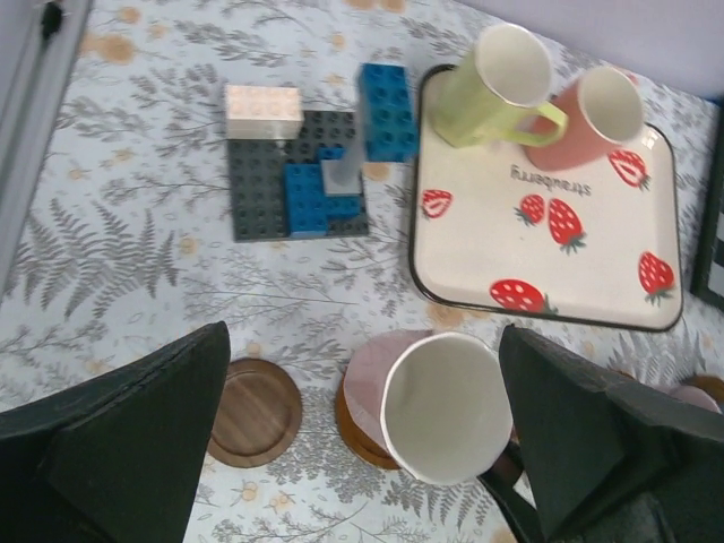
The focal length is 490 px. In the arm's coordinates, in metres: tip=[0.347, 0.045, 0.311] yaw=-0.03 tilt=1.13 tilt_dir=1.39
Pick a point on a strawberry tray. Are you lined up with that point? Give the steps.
Strawberry tray: at (546, 246)
Spot straight below the gripper: (262, 372)
Gap right in the picture ≈ 0.305 m
Gap up in the picture ≈ 0.143 m
Picture right, in the arm's axes = (cos(yaw), sin(yaw)) = (cos(-0.03), sin(-0.03)) = (1.000, -0.030)
Picture up, in the arm's axes = (-sin(yaw), cos(yaw)) = (0.030, 1.000)
Move = gap right · picture right + gap up · picture up = 0.305 · (1.000, -0.030) + 0.143 · (0.030, 1.000) = (0.309, 0.134) m
New position = tip + move = (0.347, 0.045) + (0.309, 0.134) = (0.656, 0.179) m
Distance to move = √(0.309² + 0.134²) = 0.337 m
Lined up (within 0.02 m)? 0.337 ≥ 0.02, so no
